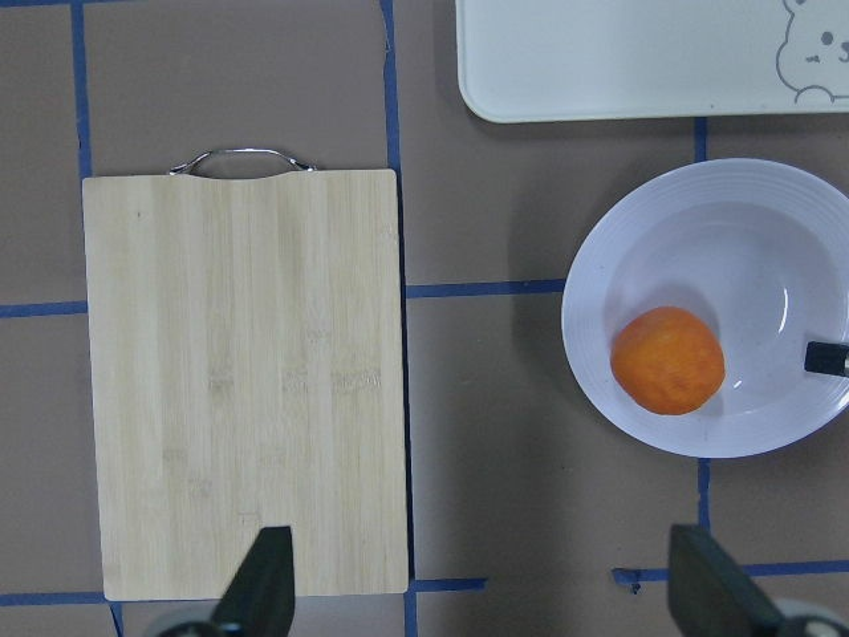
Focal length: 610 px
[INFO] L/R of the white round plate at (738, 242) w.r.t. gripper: right
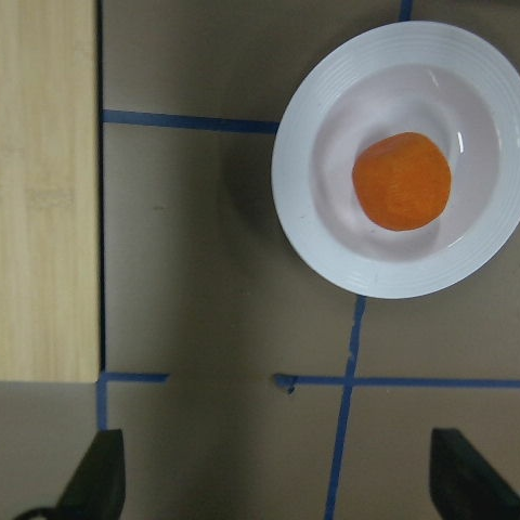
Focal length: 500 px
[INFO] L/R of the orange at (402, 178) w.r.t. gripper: right
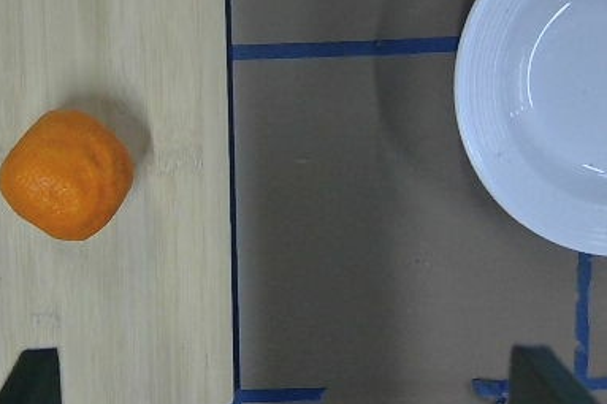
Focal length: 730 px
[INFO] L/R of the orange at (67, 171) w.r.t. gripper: left
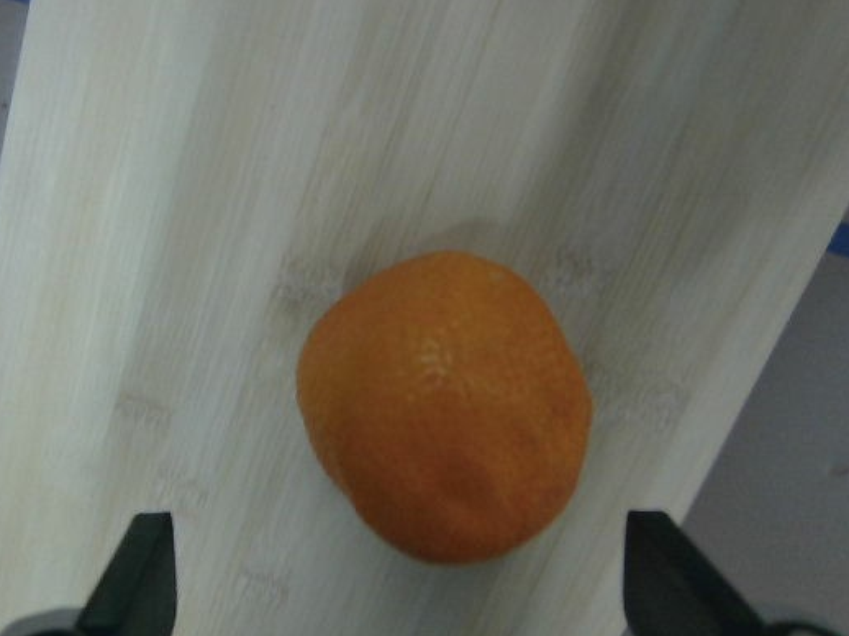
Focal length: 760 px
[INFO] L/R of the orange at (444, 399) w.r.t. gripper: right
